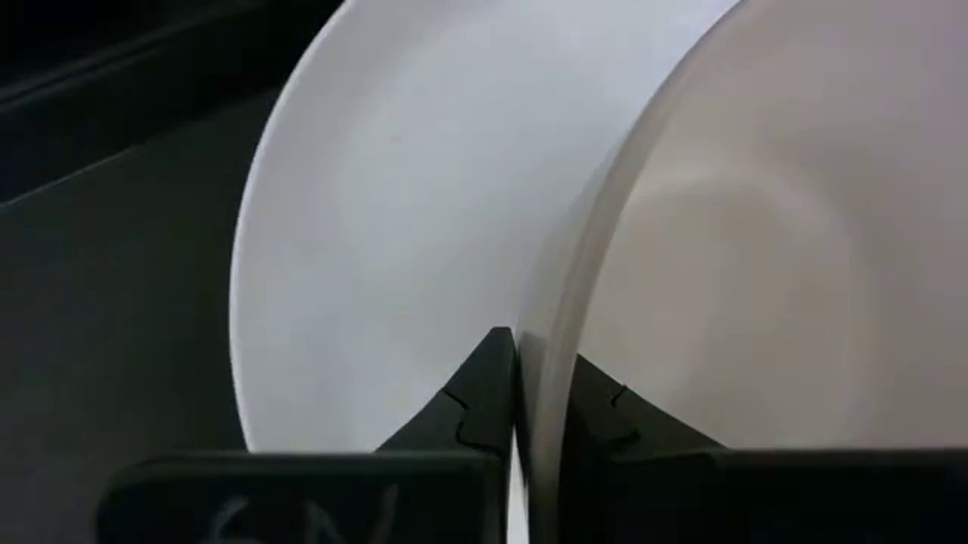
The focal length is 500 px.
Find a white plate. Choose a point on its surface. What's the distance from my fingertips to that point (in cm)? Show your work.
Where the fingertips would meet: at (530, 358), depth ≈ 10.9 cm
White plate: at (459, 106), depth ≈ 15.9 cm
Ahead = object depth − fingertip depth = 15.9 − 10.9 = 5.0 cm
Right of the fingertips ≈ -1.8 cm
Down from the fingertips ≈ -7.3 cm
Straight-line distance = √(ahead² + right² + down²) = √(5.0² + (-1.8)² + (-7.3)²) = 9.0 cm
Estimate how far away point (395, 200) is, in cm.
14.8
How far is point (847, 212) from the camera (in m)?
0.14
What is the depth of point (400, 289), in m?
0.15
